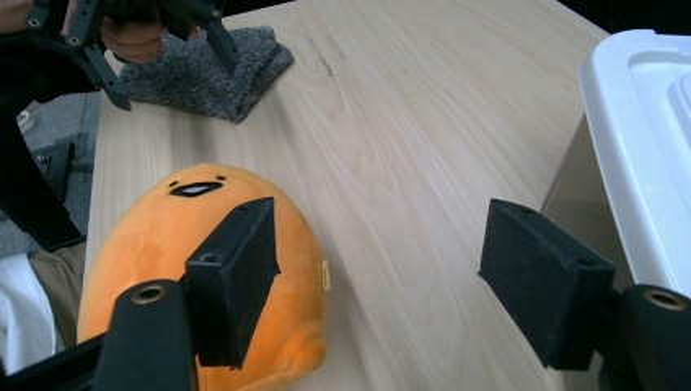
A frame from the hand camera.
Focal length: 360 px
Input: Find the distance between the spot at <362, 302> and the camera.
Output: Around 25.1 centimeters
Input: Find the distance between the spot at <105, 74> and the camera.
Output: Around 23.6 centimeters
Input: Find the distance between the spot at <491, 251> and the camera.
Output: Around 9.6 centimeters
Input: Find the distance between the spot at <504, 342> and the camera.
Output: Around 22.9 centimeters
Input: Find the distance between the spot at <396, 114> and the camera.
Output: Around 36.4 centimeters
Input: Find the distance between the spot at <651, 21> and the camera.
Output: Around 127.8 centimeters
